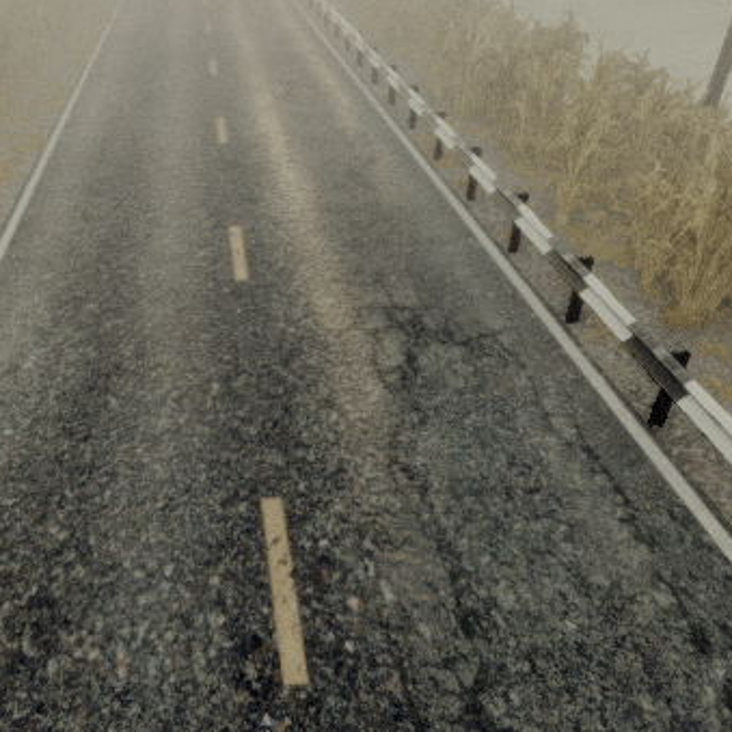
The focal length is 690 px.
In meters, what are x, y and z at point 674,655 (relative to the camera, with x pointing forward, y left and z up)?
(5.04, -2.11, -2.03)

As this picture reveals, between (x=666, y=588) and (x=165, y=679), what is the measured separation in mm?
3805

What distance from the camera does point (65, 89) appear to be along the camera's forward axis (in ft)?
59.6

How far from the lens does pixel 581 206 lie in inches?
475

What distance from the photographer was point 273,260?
9.73 m

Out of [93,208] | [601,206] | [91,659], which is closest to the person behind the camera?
[91,659]

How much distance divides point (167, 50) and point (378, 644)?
2093 cm

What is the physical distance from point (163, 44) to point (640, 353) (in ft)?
65.9

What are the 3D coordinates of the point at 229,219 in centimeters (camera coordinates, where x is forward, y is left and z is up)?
(1085, 219, 230)

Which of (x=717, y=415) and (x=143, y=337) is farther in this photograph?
(x=143, y=337)

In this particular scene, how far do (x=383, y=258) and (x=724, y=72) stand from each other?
9.71 metres

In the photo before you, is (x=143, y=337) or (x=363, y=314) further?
(x=363, y=314)

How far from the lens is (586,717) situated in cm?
457

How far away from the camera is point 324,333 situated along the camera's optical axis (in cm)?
820

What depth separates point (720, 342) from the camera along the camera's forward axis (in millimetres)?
8843

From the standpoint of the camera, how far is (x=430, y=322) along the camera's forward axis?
337 inches

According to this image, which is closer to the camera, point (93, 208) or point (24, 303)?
point (24, 303)

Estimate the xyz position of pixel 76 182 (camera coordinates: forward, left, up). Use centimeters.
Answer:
(1231, 535, 336)

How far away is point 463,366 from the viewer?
25.7ft

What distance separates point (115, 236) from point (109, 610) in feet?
22.8

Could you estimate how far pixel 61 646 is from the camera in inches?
183

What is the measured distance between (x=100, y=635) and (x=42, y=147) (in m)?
12.5

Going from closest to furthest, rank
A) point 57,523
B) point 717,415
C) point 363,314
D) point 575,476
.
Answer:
point 57,523 → point 717,415 → point 575,476 → point 363,314
